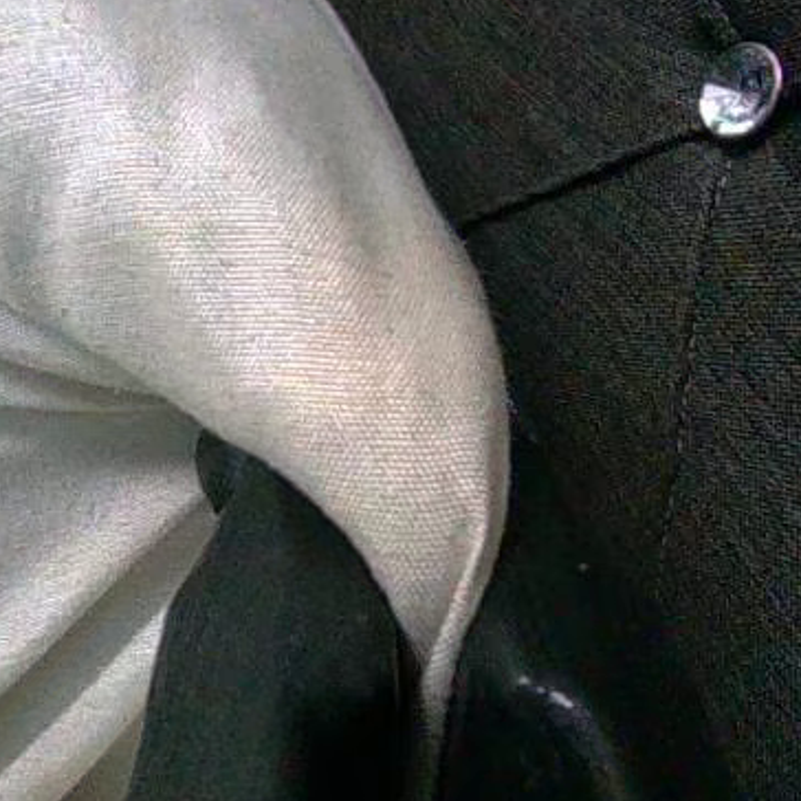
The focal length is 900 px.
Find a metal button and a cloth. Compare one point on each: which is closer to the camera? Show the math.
Metal button: pixel (742, 89), depth ≈ 15.7 cm
Cloth: pixel (331, 348), depth ≈ 6.2 cm
Comparison: 6.2 < 15.7
Answer: cloth
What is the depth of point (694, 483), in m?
0.17
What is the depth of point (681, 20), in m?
0.17
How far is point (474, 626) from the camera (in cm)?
6.1
